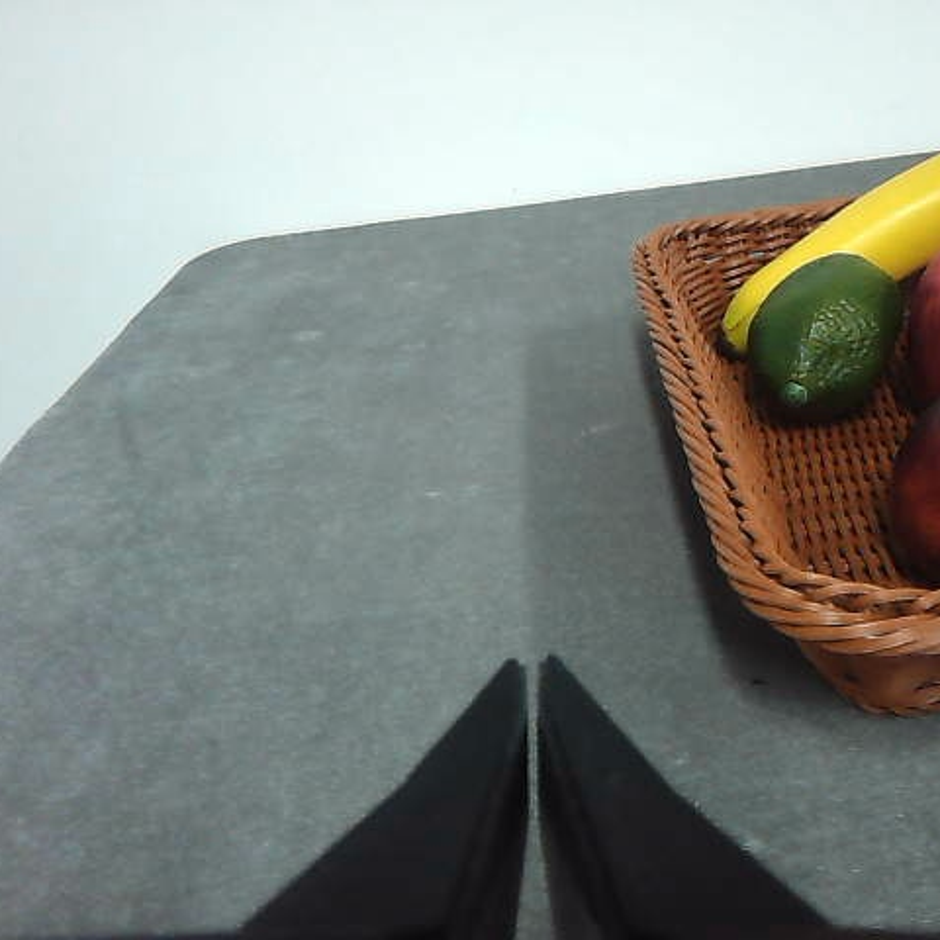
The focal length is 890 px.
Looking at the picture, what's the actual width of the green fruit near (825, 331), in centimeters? 5.3 centimeters
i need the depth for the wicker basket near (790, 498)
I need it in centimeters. 32.7 centimeters
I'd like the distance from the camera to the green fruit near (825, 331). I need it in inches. 13.3 inches
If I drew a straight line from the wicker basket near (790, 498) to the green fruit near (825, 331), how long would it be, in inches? 2.6 inches
